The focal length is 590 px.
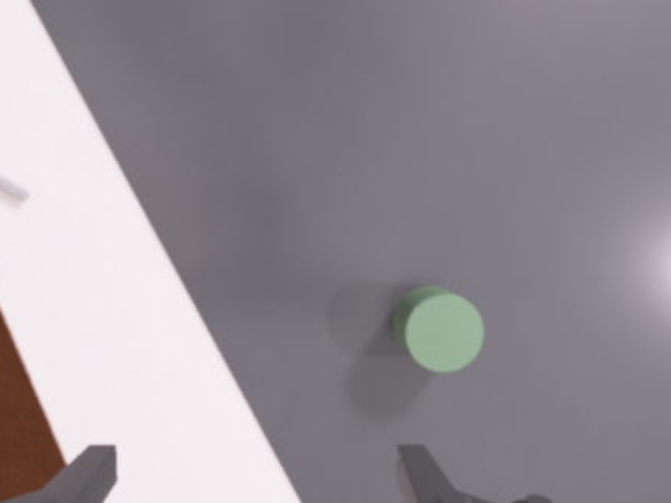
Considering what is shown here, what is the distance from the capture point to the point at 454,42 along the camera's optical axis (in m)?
0.254

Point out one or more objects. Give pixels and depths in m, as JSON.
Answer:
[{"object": "cylinder", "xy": [438, 329], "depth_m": 0.236}]

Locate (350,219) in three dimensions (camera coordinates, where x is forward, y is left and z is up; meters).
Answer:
(0.256, -0.006, 0.014)

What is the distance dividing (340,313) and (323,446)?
59mm

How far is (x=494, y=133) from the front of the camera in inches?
10.17

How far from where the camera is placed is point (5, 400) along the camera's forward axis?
0.821 metres

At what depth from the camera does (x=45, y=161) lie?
24.4cm

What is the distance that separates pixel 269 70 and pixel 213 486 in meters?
0.182

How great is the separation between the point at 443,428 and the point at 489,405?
2.3 centimetres

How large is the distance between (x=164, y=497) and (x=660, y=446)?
223mm

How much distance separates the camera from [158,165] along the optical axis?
0.247 meters

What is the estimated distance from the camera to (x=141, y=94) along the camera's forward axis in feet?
0.802

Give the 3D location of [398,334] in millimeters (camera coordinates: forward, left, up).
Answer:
(249, -26, -34)

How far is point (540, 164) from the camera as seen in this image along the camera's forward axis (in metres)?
0.261

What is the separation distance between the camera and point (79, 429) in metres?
0.253
